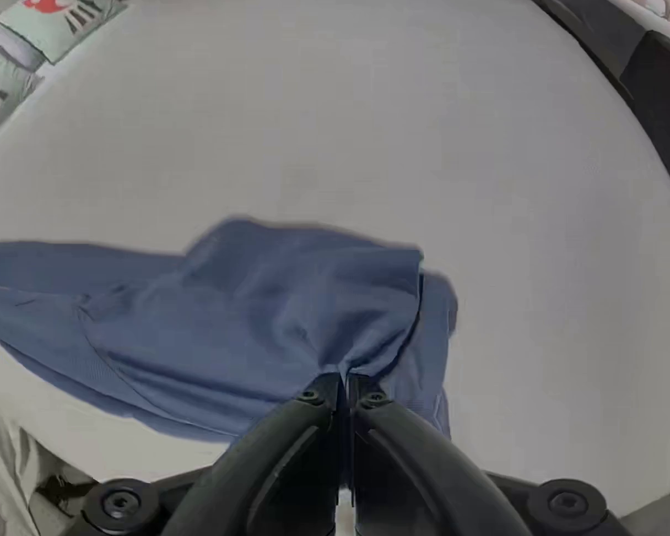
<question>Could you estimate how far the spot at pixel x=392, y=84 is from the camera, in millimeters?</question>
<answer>The spot at pixel x=392, y=84 sits about 332 mm away.</answer>
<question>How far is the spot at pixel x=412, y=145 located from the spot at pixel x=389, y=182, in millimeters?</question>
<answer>Somewhere around 54 mm.</answer>
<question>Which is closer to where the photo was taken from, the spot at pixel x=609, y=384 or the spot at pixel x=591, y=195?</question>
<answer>The spot at pixel x=609, y=384 is nearer the lens.</answer>
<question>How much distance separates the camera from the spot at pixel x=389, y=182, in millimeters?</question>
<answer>Roughly 265 mm from the viewpoint.</answer>
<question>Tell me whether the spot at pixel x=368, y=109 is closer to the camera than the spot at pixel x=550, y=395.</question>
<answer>no</answer>
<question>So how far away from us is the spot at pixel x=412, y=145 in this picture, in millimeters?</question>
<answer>Maybe 283 mm.</answer>
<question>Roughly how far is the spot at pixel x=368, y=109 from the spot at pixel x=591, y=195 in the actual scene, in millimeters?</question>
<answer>Roughly 261 mm.</answer>
